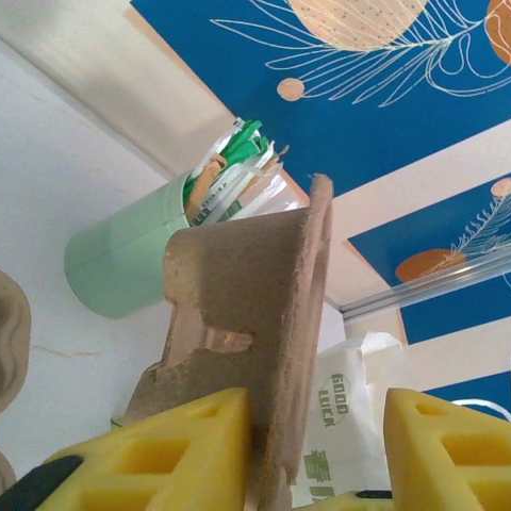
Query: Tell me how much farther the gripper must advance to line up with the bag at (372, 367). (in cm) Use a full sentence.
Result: The remaining forward travel before the fingers are even with the bag at (372, 367) is 17.9 centimeters.
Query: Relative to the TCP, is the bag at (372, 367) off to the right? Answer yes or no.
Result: Yes.
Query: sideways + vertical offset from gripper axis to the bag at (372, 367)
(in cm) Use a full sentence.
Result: The in-plane displacement from the gripper axis to the bag at (372, 367) amounts to 4.4 centimeters right and 14.2 centimeters down.
